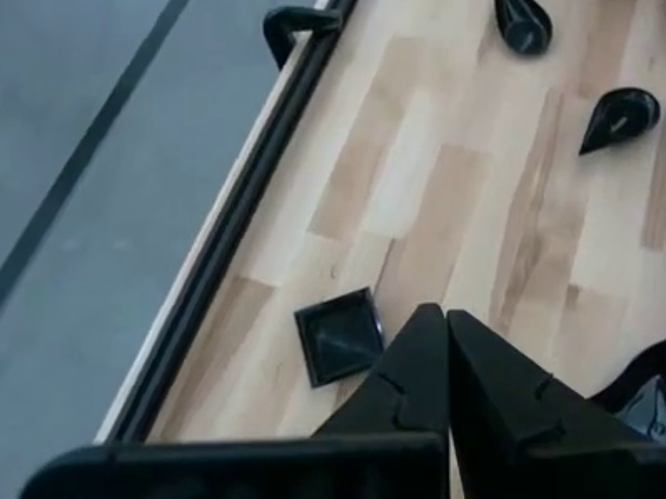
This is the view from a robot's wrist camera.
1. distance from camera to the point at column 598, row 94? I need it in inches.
17.6
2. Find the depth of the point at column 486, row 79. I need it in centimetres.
48.4
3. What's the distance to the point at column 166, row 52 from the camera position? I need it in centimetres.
184.0
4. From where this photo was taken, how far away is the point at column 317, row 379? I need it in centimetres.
40.2
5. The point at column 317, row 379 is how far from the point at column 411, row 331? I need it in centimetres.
32.2
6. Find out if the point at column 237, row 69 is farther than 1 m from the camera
Yes
